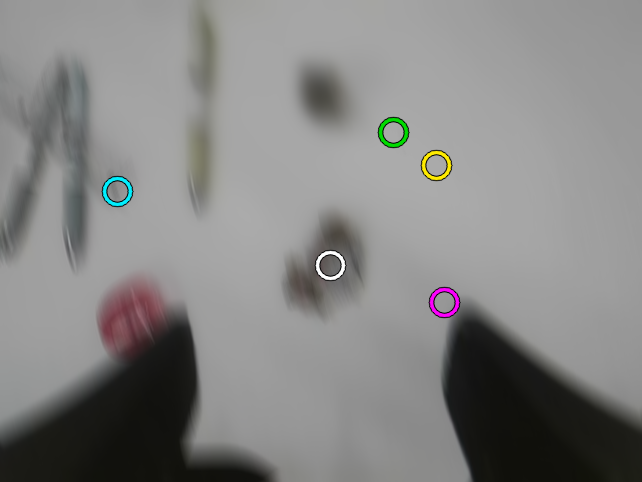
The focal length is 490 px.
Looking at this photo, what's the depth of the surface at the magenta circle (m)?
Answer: 0.287 meters
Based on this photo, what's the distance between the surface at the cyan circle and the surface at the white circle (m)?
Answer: 0.165 meters
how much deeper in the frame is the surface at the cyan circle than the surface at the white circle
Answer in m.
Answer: 0.060 meters
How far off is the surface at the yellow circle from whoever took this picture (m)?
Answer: 0.301 meters
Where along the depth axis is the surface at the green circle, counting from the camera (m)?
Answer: 0.310 meters
